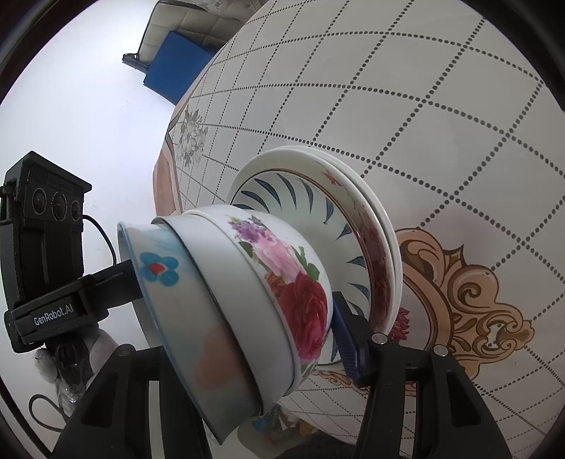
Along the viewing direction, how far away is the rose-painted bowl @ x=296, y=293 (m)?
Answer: 0.08 m
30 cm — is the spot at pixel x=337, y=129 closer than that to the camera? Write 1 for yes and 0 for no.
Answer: 1
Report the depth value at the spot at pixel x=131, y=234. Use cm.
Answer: 7 cm
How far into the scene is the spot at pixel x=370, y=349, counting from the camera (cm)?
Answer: 8 cm
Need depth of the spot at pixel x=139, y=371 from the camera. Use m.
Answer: 0.06 m
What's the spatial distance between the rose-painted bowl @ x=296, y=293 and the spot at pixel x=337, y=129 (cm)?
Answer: 14 cm
